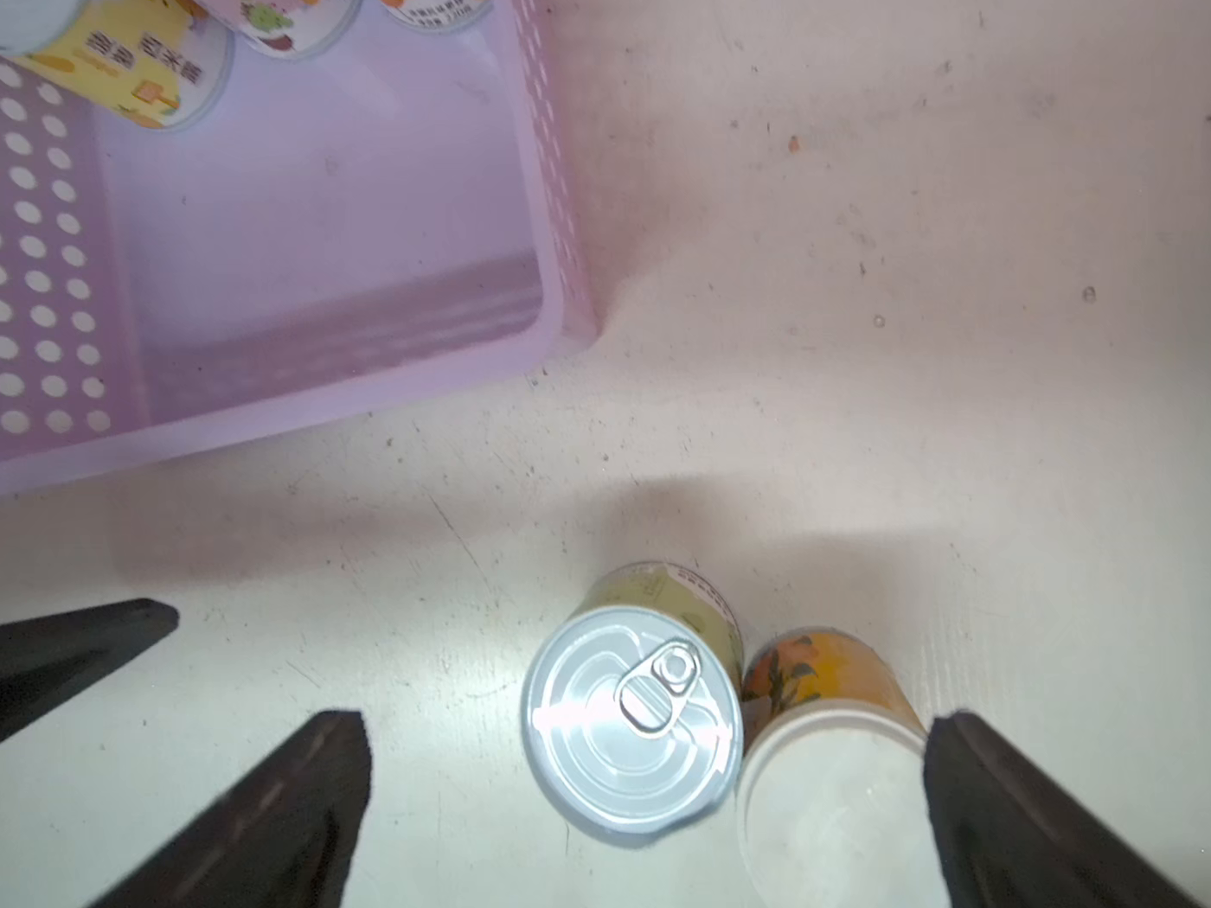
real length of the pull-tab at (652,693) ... 33mm
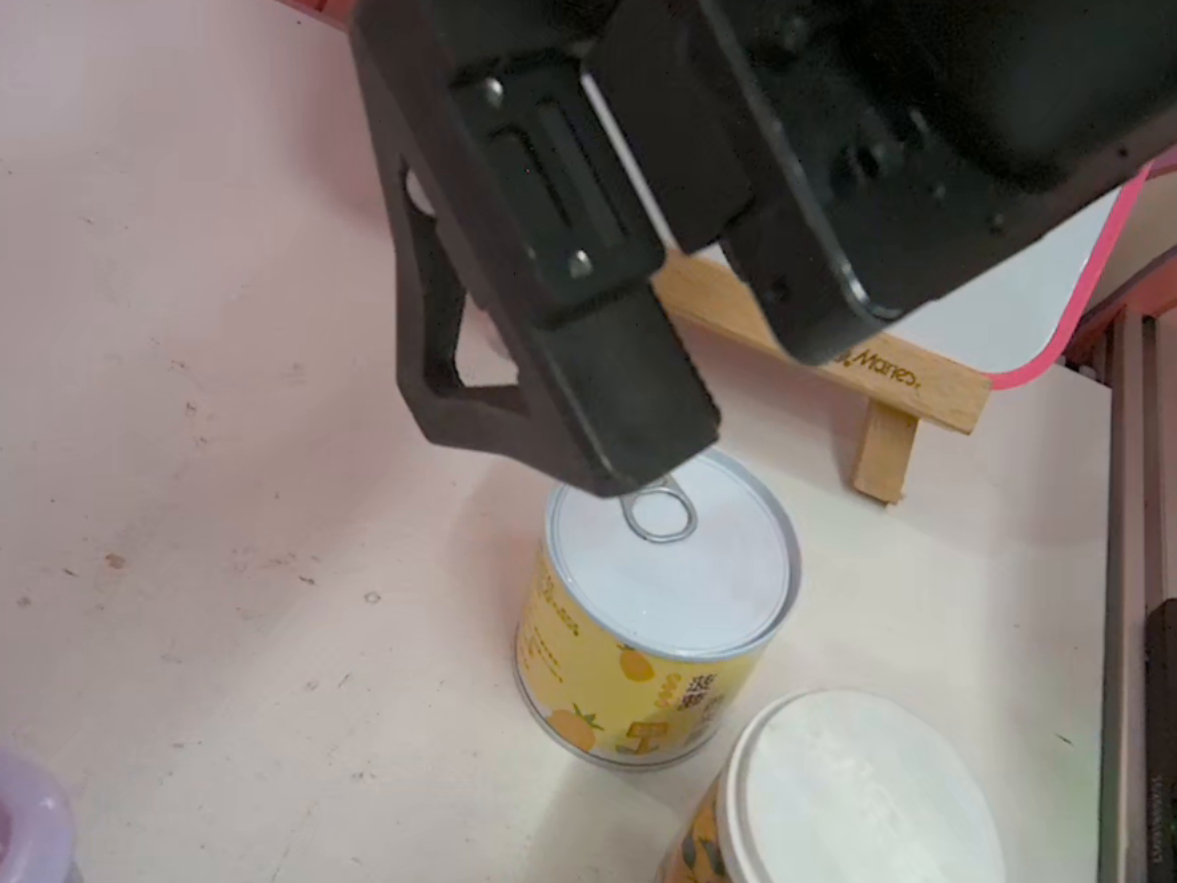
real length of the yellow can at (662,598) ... 91mm
